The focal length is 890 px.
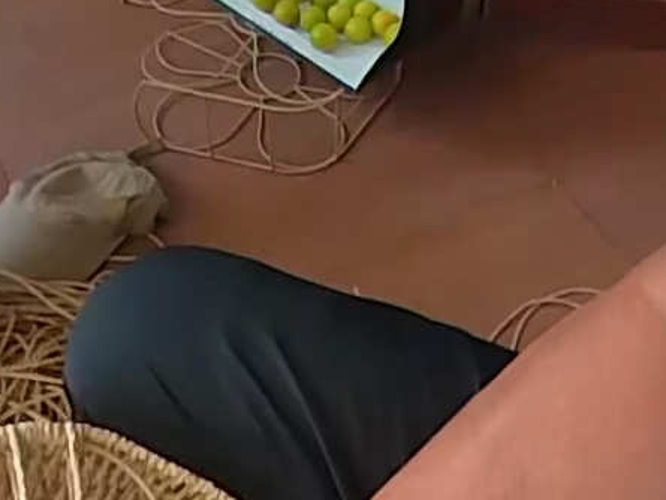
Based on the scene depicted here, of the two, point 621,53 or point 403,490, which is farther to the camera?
point 621,53

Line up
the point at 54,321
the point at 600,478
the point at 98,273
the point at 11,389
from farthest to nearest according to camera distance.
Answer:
the point at 98,273 > the point at 54,321 > the point at 11,389 > the point at 600,478

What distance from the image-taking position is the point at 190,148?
43.91 inches

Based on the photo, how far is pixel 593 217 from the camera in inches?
42.66

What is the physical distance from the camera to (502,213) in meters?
1.06

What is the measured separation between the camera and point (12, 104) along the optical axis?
1175 mm

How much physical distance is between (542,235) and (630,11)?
33.9 centimetres

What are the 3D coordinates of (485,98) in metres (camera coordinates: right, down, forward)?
(0.193, -0.192, 1.132)

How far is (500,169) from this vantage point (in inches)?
42.97

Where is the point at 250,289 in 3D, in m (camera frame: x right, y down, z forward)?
(-0.042, 0.020, 0.453)

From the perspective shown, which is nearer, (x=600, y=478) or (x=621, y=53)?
(x=600, y=478)

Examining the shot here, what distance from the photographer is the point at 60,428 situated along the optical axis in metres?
0.43

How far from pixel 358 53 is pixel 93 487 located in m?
0.70

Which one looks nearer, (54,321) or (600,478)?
(600,478)

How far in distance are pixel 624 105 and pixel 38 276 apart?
777 mm

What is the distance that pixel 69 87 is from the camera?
1129 millimetres

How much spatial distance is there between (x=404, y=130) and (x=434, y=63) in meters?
0.09

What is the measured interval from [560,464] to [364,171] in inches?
29.98

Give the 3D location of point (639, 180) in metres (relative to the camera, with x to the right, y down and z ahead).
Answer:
(0.373, -0.085, 1.094)

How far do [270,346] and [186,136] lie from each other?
72.3 centimetres

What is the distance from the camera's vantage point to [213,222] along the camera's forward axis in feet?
3.45

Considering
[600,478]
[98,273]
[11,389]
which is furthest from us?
[98,273]

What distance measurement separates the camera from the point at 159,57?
1.14 meters
